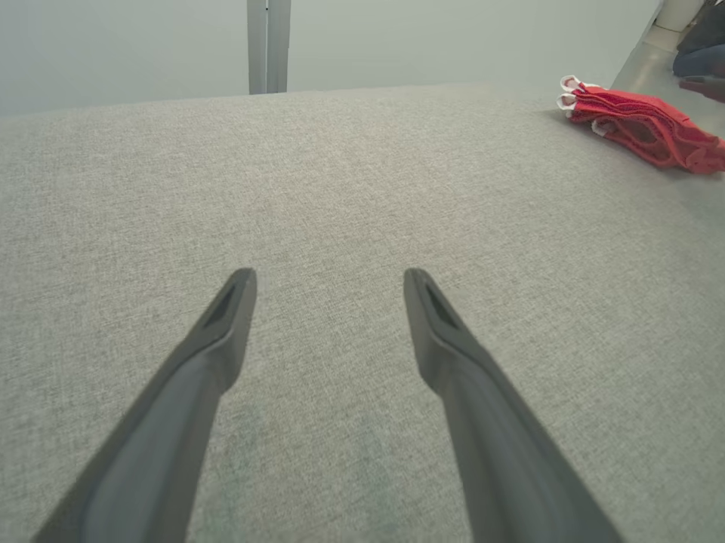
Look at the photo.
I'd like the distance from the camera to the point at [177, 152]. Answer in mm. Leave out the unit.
250
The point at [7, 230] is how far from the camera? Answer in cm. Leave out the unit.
17.2
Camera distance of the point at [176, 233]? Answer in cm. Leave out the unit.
19.4
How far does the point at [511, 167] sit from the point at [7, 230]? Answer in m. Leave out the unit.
0.356
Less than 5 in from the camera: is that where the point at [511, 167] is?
No
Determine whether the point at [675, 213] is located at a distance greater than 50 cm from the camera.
No
